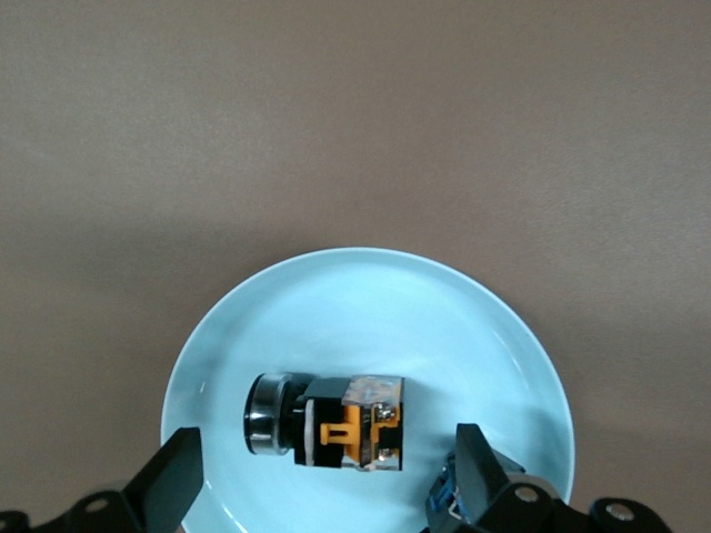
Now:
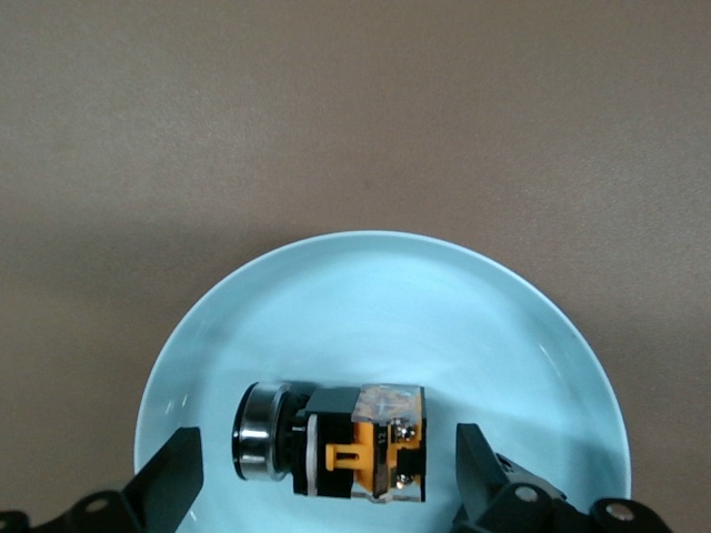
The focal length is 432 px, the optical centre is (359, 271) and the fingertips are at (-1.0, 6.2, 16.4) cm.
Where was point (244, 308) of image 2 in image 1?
[253, 311]
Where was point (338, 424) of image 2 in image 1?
[331, 406]
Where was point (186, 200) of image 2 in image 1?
[201, 218]
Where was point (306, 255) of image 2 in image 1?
[305, 267]
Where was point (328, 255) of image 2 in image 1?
[324, 267]
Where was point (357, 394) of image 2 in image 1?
[347, 383]
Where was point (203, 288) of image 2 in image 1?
[218, 294]
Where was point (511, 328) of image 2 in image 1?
[479, 329]
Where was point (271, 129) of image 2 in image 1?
[273, 158]
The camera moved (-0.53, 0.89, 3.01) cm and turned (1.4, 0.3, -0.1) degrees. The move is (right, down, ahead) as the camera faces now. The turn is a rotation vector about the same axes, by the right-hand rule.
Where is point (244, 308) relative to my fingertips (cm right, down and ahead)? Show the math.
Match in image 1: (253, 311)
Lens distortion: small
Corrected for the turn = (253, 311) rotated by (-1.4, -0.3, 0.1) degrees = (250, 322)
Disparity in y = 322 - 308 = 14 px
Pixels from centre = 322 - 271 = 51 px
Depth = (focal length · move down - pixels from centre · move ahead) / disparity = (432 · 0.89 - 51 · 3.01) / 14 = (384.48 - 153.51) / 14 = 230.97 / 14 = 16.5 cm
Right of the camera = (x - centre x) · depth / focal length = (244 - 359) · 16.5 / 432 = -4.4 cm
Down from the camera = (y - centre y) · depth / focal length = (308 - 271) · 16.5 / 432 = 1.4 cm
From the fingertips = (right, down, depth) - fingertips = (-4.4, 1.4, 16.5) - (-1.0, 6.2, 16.4) = (-3.4, -4.8, 0.1) cm
Between the fingers? no
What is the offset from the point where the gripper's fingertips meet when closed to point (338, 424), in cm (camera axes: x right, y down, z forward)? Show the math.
Match in image 1: (331, 406)
Lens distortion: small
Corrected for the turn = (331, 406) rotated by (-1.4, -0.3, 0.1) degrees = (328, 418)
Disparity in x = 328 - 338 = -10 px
Pixels from centre = 328 - 359 = -31 px
Depth = (focal length · move right - pixels from centre · move ahead) / disparity = (432 · (-0.53) - (-31) · 3.01) / (-10) = (-228.96 - (-93.31)) / (-10) = -135.65 / (-10) = 13.6 cm
Right of the camera = (x - centre x) · depth / focal length = (338 - 359) · 13.6 / 432 = -0.7 cm
Down from the camera = (y - centre y) · depth / focal length = (424 - 271) · 13.6 / 432 = 4.8 cm
From the fingertips = (right, down, depth) - fingertips = (-0.7, 4.8, 13.6) - (-1.0, 6.2, 16.4) = (0.3, -1.4, -2.8) cm
Between the fingers? maybe
